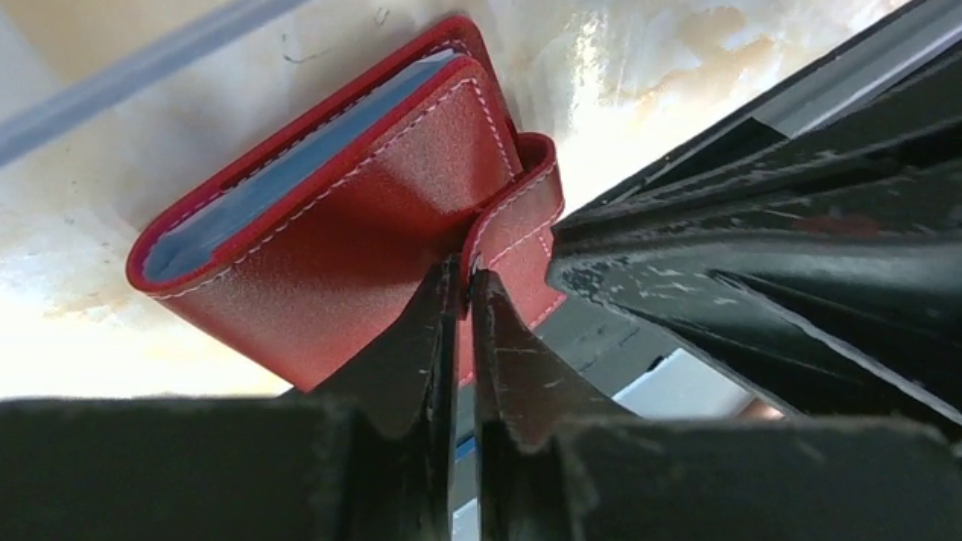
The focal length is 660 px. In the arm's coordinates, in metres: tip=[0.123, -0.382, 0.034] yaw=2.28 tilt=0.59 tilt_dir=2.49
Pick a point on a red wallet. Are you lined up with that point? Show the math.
Red wallet: pixel (400, 180)
Going straight down, the gripper lands at: (411, 226)
Error right in the image ≈ -0.009 m
Error up in the image ≈ 0.030 m
Image right, in the arm's axes = (cos(yaw), sin(yaw)) = (cos(2.28), sin(2.28)) = (-0.651, 0.759)
Image up, in the arm's axes = (-sin(yaw), cos(yaw)) = (-0.759, -0.651)
Move = error right * image right + error up * image up = -0.009 * (-0.651, 0.759) + 0.030 * (-0.759, -0.651) = (-0.017, -0.026) m
Goal = tip + move = (0.123, -0.382) + (-0.017, -0.026) = (0.106, -0.408) m
Distance to move = sqrt((-0.017)^2 + (-0.026)^2) = 0.031 m
Lined up (within 0.02 m)? 0.031 >= 0.02, so no
